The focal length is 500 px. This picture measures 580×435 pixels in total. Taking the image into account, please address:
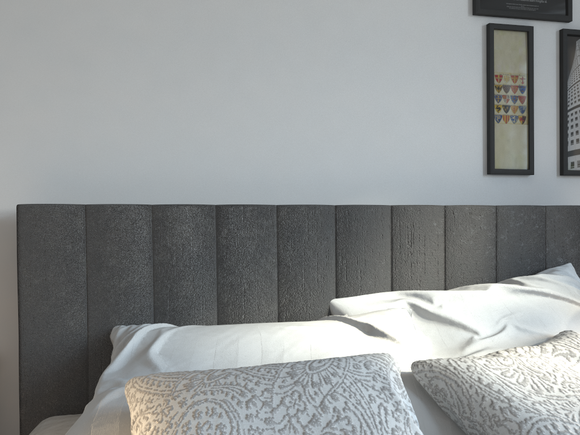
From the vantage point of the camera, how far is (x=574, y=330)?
1.27m

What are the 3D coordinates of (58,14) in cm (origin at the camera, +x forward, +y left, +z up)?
(144, 66, 61)

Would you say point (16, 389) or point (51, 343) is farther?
point (16, 389)

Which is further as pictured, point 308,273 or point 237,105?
point 237,105

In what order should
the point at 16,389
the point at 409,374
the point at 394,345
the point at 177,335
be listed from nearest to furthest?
1. the point at 409,374
2. the point at 394,345
3. the point at 177,335
4. the point at 16,389

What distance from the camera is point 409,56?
5.38 ft

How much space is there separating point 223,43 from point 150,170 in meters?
0.44

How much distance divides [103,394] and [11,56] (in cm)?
100

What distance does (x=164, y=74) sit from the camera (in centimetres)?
150

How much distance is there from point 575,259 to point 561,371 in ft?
2.32

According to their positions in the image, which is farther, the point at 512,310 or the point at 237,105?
the point at 237,105

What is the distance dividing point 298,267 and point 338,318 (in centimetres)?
20

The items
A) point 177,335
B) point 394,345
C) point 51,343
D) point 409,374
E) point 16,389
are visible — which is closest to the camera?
point 409,374

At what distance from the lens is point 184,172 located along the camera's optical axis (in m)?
1.51

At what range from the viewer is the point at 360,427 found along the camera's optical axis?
2.55 ft

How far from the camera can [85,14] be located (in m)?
1.45

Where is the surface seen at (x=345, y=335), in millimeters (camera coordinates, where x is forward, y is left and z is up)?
(1191, -132, -258)

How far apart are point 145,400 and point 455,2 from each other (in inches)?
60.7

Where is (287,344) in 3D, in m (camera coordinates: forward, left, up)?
(1.15, 0.01, -0.27)

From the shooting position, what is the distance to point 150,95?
4.89ft

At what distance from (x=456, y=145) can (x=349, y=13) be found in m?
0.55

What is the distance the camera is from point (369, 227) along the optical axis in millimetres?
1444

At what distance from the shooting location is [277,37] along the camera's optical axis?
5.11ft
